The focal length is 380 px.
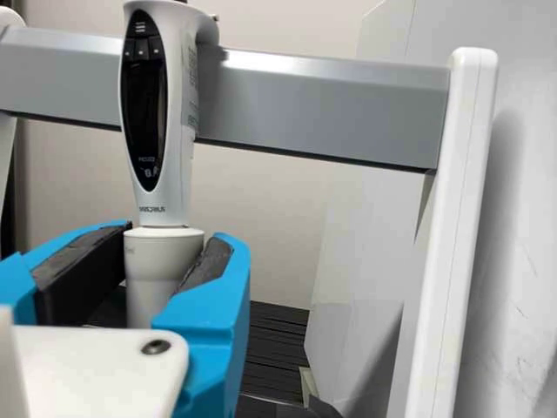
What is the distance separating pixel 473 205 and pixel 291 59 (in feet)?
0.372

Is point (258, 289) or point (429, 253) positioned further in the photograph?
point (258, 289)

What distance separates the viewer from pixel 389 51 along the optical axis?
36.0 cm

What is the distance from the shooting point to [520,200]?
187mm

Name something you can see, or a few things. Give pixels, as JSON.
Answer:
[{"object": "pipette", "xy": [160, 113]}]

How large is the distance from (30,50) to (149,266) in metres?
0.172

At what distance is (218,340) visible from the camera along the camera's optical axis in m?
0.073

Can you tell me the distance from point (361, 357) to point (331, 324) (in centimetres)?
9.8

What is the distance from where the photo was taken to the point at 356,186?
0.403 m

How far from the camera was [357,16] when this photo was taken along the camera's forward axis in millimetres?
776

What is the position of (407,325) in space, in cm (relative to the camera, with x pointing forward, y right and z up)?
(18.7, 6.3, -5.7)

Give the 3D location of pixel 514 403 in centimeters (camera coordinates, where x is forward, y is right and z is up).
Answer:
(17.8, 11.0, -9.0)

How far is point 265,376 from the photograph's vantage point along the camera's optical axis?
0.532m

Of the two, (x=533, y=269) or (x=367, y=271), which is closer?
(x=533, y=269)

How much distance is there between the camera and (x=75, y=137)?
2.916ft

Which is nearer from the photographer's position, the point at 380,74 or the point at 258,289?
the point at 380,74

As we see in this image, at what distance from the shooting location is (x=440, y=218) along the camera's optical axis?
0.575 ft

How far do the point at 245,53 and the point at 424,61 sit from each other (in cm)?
16.3
